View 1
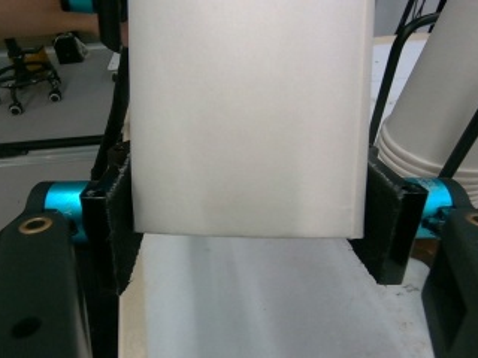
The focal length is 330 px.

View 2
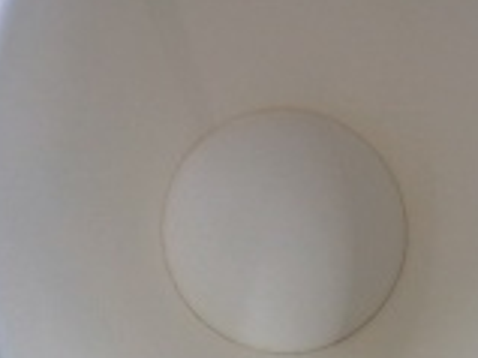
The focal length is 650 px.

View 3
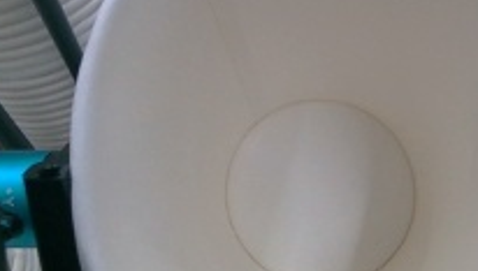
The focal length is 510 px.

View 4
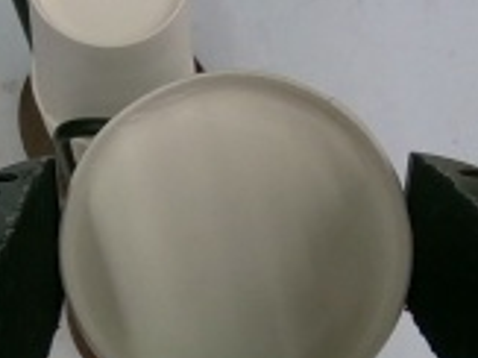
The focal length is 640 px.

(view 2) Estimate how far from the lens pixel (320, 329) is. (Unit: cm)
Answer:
12.9
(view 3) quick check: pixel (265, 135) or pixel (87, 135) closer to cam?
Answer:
pixel (87, 135)
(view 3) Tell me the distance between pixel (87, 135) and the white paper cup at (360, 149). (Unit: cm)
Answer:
8.4
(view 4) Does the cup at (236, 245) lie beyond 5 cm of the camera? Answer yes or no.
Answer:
Yes
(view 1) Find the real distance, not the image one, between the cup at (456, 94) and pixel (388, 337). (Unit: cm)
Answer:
13.7
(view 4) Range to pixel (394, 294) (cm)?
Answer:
10.0
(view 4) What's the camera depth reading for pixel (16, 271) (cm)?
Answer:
8.3
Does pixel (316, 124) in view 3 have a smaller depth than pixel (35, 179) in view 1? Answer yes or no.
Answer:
Yes
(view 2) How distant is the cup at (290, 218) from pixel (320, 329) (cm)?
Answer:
2.2
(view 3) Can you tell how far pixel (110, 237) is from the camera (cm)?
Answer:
7.1
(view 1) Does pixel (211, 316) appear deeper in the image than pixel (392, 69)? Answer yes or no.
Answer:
No
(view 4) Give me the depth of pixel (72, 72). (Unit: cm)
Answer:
22.4
